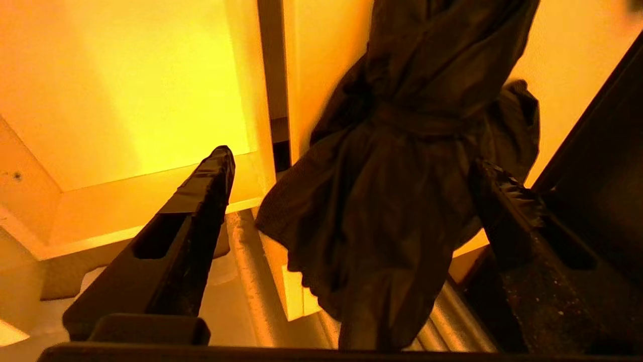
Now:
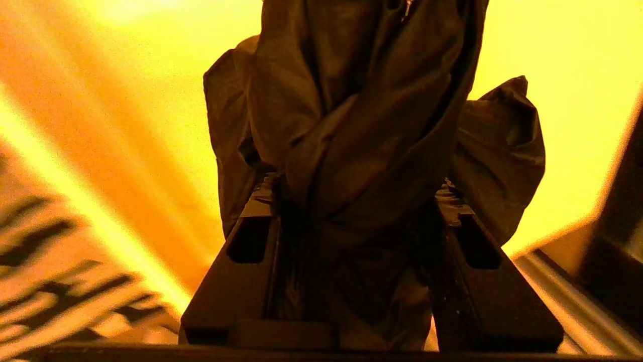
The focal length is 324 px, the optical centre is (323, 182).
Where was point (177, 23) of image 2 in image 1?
out of view
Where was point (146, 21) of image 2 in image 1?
out of view
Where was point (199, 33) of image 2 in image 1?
out of view
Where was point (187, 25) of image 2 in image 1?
out of view
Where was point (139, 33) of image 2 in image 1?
out of view
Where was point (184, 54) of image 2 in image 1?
out of view
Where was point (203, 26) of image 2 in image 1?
out of view
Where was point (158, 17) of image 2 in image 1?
out of view
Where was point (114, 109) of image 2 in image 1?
out of view
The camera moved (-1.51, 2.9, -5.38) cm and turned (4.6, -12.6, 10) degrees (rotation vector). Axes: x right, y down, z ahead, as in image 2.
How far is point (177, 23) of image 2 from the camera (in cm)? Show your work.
In image 1: out of view, so can't triangulate
Estimated depth ≈ 27.2 cm
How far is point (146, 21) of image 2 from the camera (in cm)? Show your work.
In image 1: out of view, so can't triangulate
Estimated depth ≈ 26.4 cm
